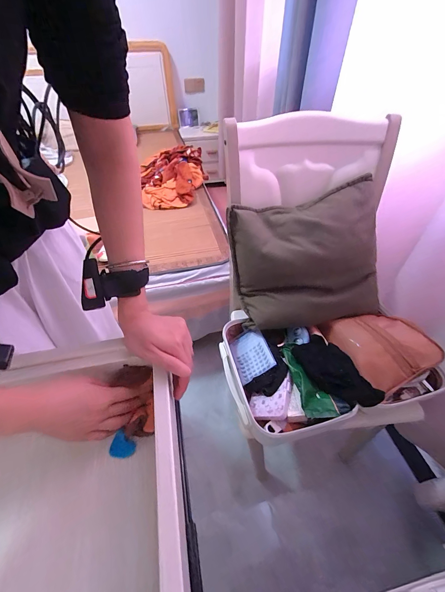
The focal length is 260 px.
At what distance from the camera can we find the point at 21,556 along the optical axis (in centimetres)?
30.1

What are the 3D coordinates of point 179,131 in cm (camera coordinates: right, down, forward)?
(-36.9, -140.2, 221.3)

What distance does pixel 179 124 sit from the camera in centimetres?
220.6

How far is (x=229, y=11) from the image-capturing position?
168.2 cm

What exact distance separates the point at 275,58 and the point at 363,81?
75.2 centimetres

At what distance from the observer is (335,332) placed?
649mm

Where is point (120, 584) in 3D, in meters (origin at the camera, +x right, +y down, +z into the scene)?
(-0.114, 0.321, 0.285)

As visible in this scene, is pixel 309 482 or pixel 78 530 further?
pixel 309 482

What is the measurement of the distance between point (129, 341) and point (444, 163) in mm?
720

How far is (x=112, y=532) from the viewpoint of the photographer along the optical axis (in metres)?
0.316

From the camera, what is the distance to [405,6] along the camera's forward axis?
60.0 centimetres

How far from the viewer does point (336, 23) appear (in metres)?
0.781

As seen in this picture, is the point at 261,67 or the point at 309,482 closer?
the point at 309,482

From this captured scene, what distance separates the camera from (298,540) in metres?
0.743

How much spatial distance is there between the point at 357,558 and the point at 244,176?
3.520 ft

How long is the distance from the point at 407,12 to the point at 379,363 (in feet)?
2.607

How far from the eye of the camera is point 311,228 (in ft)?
2.045

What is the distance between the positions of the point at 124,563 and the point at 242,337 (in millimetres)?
496

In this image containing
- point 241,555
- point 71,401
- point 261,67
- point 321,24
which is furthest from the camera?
point 261,67

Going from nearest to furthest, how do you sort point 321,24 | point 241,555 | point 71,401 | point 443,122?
point 71,401
point 443,122
point 241,555
point 321,24

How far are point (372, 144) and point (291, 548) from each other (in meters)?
1.087

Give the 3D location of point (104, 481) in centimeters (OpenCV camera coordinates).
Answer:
(-16.1, 25.4, 35.1)

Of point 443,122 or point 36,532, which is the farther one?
point 443,122
